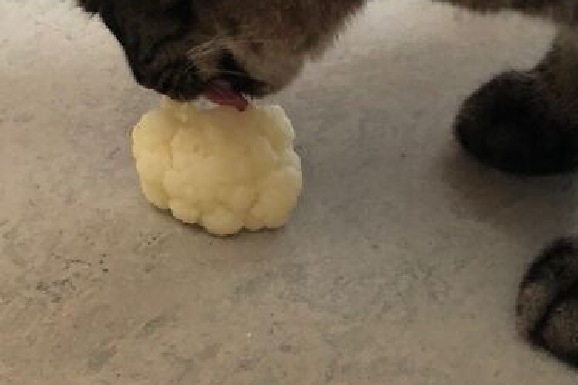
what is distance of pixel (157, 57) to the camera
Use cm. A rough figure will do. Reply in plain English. Approximately 46 centimetres.
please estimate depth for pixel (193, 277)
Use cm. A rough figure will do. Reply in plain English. Approximately 46 centimetres.
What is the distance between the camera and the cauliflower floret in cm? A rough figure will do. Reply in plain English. I'd say 46 centimetres.
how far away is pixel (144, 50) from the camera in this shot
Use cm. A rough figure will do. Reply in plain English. I'd say 46 centimetres.
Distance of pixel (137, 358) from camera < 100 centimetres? Yes.
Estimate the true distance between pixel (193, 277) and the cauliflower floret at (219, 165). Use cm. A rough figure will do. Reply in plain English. Around 3 centimetres.
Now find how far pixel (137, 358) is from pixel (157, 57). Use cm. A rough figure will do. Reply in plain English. Somewhere around 7 centimetres.
